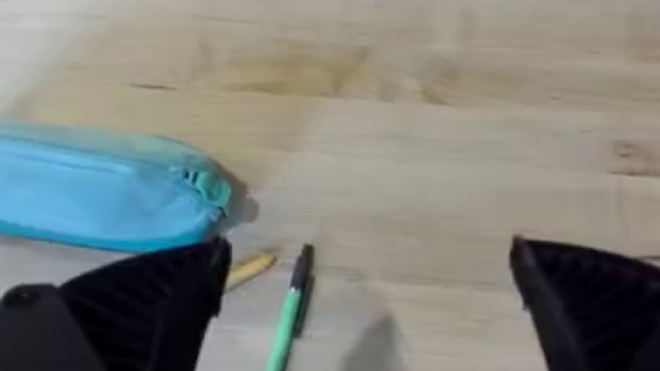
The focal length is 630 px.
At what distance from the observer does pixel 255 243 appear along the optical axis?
46.2 centimetres

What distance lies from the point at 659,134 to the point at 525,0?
145mm

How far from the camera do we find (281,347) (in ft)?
1.40

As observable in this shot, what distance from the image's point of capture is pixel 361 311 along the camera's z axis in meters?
0.44

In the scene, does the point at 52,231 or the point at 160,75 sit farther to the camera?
the point at 160,75

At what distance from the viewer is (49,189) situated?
41.8 cm

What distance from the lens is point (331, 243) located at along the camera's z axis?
17.86 inches

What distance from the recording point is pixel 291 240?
459 millimetres

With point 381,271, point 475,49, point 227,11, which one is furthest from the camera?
point 227,11

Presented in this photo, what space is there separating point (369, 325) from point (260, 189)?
0.13 m

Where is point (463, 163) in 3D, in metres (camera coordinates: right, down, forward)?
(0.098, -0.016, 0.459)

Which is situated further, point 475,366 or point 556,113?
point 556,113

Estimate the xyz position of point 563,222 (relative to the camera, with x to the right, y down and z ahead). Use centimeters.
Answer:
(16.3, 2.6, 43.4)

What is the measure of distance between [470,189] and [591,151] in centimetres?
9.2

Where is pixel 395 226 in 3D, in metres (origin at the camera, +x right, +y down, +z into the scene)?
(0.047, 0.029, 0.451)

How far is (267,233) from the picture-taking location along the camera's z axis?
1.520 feet

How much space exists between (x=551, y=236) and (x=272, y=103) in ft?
0.76

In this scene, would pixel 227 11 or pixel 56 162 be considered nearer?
pixel 56 162

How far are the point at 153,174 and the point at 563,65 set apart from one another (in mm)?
307

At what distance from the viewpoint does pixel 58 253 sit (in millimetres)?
481

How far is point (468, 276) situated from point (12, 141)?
305 mm

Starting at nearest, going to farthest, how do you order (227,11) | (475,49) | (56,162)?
1. (56,162)
2. (475,49)
3. (227,11)

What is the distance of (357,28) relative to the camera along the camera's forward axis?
0.51 meters
